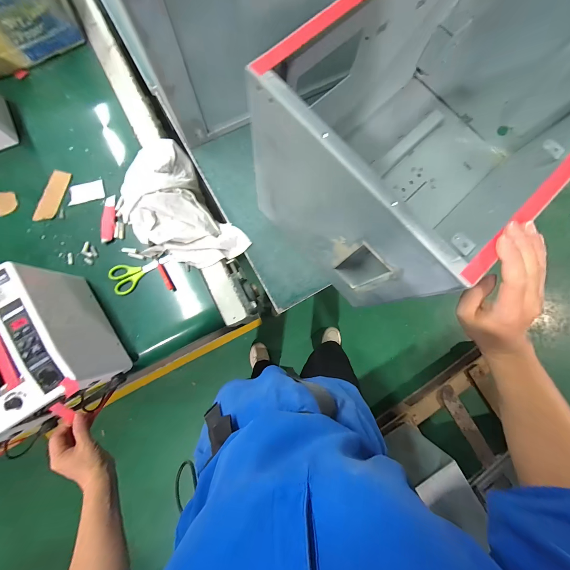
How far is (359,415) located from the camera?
17.20 inches

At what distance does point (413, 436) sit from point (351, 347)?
42.5 centimetres

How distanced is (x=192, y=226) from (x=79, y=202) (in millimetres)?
252

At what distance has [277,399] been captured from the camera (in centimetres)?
40.2

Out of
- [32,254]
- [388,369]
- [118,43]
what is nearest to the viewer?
[32,254]

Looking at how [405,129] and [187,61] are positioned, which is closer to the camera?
[187,61]

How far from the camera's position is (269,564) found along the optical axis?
6.53 inches

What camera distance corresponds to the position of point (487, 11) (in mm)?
482

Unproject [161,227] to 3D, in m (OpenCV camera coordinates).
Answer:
(-0.246, -0.114, 0.501)

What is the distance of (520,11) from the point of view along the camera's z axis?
0.46 m

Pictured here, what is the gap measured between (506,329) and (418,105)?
0.60 m

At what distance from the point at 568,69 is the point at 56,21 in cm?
102.2

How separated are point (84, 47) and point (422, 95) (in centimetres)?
83.6

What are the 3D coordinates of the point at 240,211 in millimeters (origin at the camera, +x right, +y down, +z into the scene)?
(-97, -161, 549)

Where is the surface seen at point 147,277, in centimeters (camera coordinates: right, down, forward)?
(-27.8, -1.4, 51.2)

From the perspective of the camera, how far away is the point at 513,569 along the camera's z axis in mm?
226

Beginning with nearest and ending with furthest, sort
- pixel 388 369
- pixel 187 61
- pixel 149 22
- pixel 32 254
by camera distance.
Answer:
pixel 149 22 < pixel 187 61 < pixel 32 254 < pixel 388 369

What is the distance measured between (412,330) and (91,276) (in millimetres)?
1259

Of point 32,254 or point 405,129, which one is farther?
point 405,129

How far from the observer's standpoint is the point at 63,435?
38.3 cm

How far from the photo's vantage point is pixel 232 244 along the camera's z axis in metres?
0.54

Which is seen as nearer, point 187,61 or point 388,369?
point 187,61

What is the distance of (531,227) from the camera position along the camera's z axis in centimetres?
23.1
